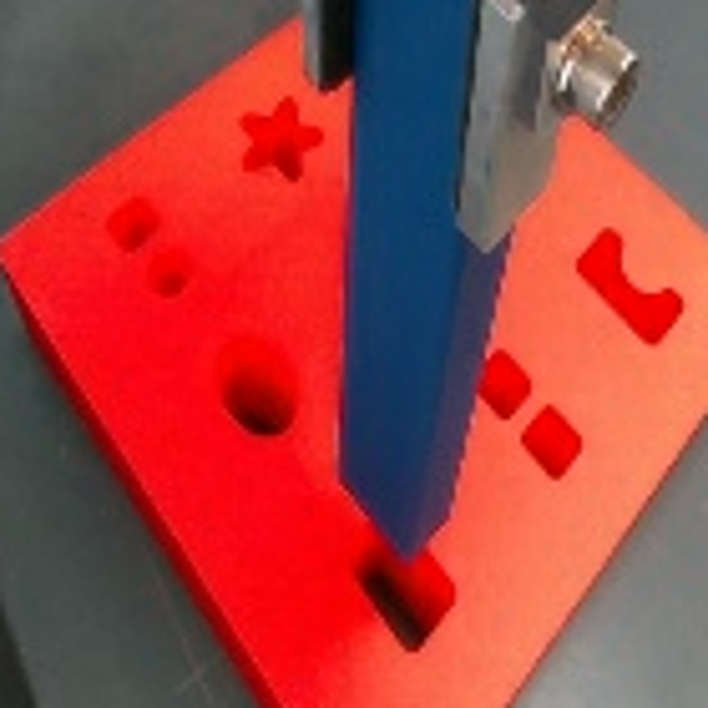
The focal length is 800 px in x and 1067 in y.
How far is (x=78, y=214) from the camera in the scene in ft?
1.07

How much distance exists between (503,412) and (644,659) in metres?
0.09

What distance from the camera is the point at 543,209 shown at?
13.42 inches

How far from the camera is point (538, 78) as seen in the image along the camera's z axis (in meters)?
0.12

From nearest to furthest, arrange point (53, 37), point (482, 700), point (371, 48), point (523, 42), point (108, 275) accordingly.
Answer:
point (523, 42) < point (371, 48) < point (482, 700) < point (108, 275) < point (53, 37)

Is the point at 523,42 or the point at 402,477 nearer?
the point at 523,42

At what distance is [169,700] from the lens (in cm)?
30.3

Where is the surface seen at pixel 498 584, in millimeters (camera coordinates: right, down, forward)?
(49, 59, 274)

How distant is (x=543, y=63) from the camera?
0.377 feet

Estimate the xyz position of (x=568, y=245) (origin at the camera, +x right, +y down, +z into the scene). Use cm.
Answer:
(9.1, -3.5, 33.4)

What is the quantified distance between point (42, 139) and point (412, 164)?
0.922 feet

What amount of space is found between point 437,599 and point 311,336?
8.8cm

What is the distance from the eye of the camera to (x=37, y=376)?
0.35 metres

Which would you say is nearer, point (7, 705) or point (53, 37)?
point (7, 705)

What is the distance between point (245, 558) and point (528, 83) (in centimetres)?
18.9

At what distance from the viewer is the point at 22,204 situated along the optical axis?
0.38 m

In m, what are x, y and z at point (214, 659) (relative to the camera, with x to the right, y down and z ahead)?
(-0.053, 0.087, 0.309)

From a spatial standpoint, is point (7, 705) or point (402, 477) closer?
point (402, 477)

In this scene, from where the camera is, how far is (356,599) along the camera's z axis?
0.27 metres

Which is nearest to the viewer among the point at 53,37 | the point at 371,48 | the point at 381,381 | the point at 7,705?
the point at 371,48

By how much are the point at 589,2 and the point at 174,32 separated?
0.32 meters

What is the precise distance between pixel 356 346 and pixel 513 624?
0.11m

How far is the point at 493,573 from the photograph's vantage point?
0.904 ft
